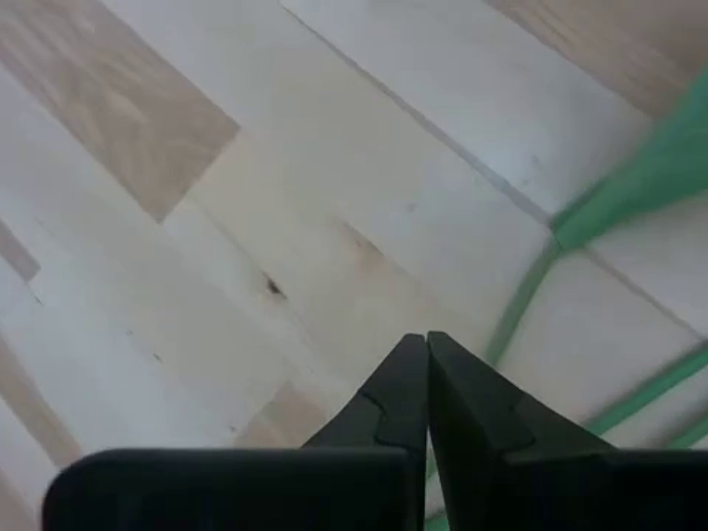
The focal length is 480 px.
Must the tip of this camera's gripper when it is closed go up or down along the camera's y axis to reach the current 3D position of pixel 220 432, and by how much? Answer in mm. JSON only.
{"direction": "down", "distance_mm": 37}

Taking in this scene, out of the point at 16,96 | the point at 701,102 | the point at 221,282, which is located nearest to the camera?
the point at 701,102

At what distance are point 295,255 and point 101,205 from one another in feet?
0.263

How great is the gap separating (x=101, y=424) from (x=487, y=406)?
154mm

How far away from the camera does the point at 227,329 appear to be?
0.166 m

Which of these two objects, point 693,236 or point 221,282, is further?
point 221,282

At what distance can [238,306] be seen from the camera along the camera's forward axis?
167 mm

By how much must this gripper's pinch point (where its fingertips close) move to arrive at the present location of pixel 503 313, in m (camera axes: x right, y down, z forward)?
(0.030, -0.004, 0.039)

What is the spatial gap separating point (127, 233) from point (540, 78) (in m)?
0.155

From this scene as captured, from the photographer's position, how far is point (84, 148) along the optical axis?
0.189 metres

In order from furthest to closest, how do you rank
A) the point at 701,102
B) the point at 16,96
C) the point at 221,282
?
the point at 16,96 → the point at 221,282 → the point at 701,102

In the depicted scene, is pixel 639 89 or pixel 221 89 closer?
pixel 639 89

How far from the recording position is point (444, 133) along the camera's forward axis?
159 millimetres

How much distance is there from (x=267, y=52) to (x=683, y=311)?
0.164 metres

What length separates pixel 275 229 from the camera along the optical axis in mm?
167

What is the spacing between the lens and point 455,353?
92mm

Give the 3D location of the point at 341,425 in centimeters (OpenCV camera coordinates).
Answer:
(-0.2, 2.2, 6.5)

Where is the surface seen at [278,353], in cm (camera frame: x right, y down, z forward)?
(-2.5, 2.9, 16.1)

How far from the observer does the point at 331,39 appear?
0.172m

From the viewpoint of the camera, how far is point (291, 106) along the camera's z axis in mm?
172

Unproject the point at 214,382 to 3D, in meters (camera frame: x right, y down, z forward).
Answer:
(-0.047, 0.040, 0.165)

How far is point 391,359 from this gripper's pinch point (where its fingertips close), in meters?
0.021

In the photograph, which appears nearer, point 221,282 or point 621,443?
point 621,443

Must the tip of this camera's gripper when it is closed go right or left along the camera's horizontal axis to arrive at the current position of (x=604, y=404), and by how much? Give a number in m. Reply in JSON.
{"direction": "right", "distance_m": 0.058}

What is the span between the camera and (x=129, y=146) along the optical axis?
185mm

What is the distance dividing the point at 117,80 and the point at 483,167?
0.144m

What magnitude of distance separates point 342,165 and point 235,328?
0.067 m
